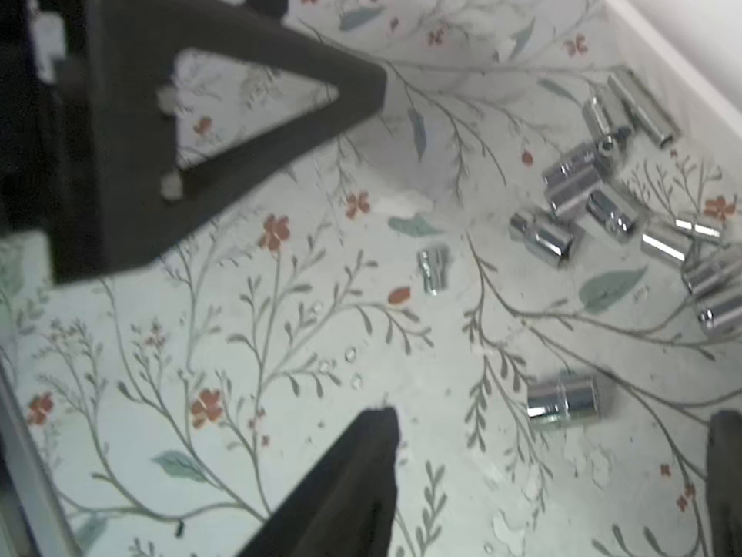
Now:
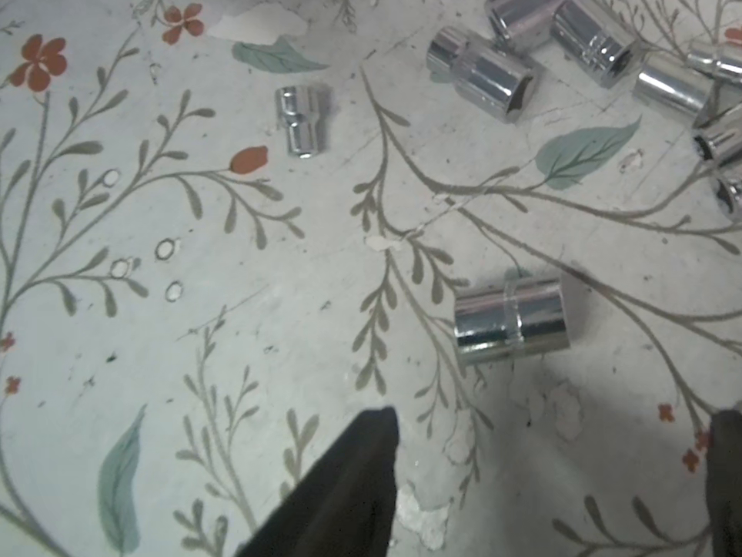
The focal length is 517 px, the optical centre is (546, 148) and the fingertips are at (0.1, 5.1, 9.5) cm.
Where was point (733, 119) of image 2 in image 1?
[706, 267]
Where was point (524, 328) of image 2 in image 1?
[569, 409]
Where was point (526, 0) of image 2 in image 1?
[569, 190]
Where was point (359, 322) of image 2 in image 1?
[468, 404]
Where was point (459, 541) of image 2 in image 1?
[533, 551]
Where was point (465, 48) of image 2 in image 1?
[532, 222]
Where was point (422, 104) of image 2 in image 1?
[505, 256]
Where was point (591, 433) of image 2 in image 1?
[616, 482]
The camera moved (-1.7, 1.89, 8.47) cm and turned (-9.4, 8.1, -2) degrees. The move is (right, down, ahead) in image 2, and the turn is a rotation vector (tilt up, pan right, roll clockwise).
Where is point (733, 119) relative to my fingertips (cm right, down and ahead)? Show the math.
In image 1: (706, 267)
Lens distortion: small
Without the rotation = (706, 267) rotated by (9.4, -8.1, 2) degrees = (623, 182)
Shift in x = 623 − 733 = -110 px
Pixels from centre = 623 − 546 = 77 px
Depth = (focal length × move right − pixels from centre × move ahead) / shift = (517 × (-1.7) − 77 × 8.47) / (-110) = (-878.9 − 652.19) / (-110) = -1531.09 / (-110) = 13.9 cm
Right of the camera = (x − centre x) × depth / focal length = (733 − 546) × 13.9 / 517 = 5.0 cm
Down from the camera = (y − centre y) × depth / focal length = (119 − 148) × 13.9 / 517 = -0.8 cm
From the fingertips = (right, down, depth) − fingertips = (5.0, -0.8, 13.9) − (0.1, 5.1, 9.5) = (4.9, -5.9, 4.4) cm
Between the fingers? no
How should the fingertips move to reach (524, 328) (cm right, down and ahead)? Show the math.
In image 1: (569, 409)
Lens distortion: small
Without the rotation = (569, 409) rotated by (9.4, -8.1, 2) degrees = (489, 310)
Shift in x = 489 − 524 = -35 px
Pixels from centre = 489 − 546 = -57 px
Depth = (focal length × move right − pixels from centre × move ahead) / shift = (517 × (-1.7) − (-57) × 8.47) / (-35) = (-878.9 − (-482.79)) / (-35) = -396.11 / (-35) = 11.3 cm
Right of the camera ≈ -0.5 cm
Down from the camera ≈ 3.7 cm
From the fingertips = (right, down, depth) − fingertips = (-0.5, 3.7, 11.3) − (0.1, 5.1, 9.5) = (-0.6, -1.4, 1.8) cm
Between the fingers? no
